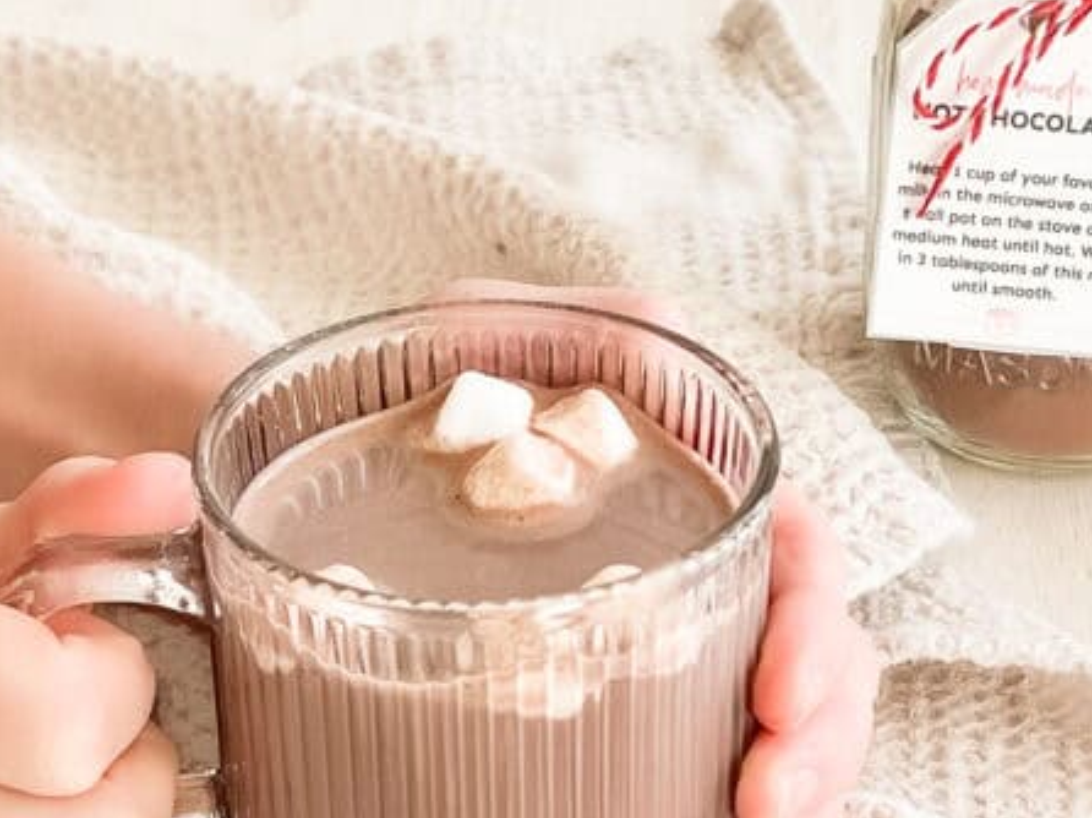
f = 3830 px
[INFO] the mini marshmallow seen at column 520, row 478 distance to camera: 23 inches
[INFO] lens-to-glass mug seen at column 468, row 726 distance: 22 inches
